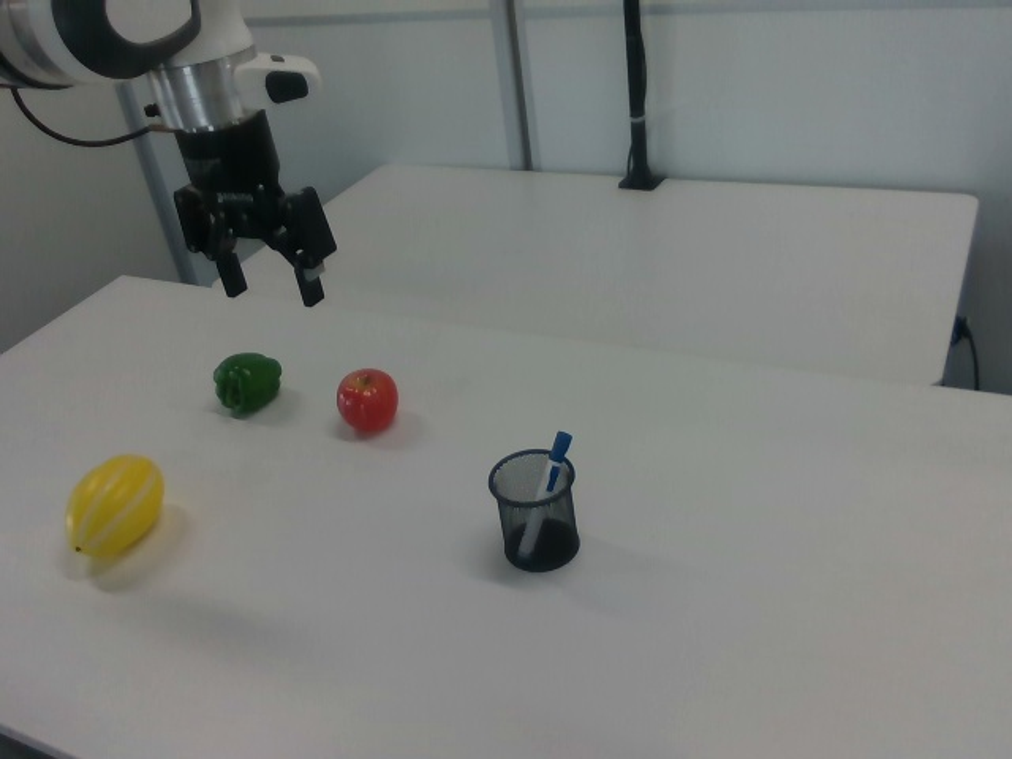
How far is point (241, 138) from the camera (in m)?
0.770
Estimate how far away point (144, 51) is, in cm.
66.2
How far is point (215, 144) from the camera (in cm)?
76.4
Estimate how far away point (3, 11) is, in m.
0.646
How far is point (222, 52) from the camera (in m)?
0.733
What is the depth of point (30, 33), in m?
0.642
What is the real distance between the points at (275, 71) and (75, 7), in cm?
16.5
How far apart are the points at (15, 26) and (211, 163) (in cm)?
17.0
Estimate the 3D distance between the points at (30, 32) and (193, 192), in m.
0.222
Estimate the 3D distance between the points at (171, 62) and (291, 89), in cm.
9.2
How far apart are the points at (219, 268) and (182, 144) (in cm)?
13.2
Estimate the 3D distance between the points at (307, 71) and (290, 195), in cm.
10.0
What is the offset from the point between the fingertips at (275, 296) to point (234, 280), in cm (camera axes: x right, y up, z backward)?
-4.1, 1.6, -1.2
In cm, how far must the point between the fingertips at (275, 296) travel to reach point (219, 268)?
5.8
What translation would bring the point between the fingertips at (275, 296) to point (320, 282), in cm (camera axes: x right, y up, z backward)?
4.7, 0.9, 3.5
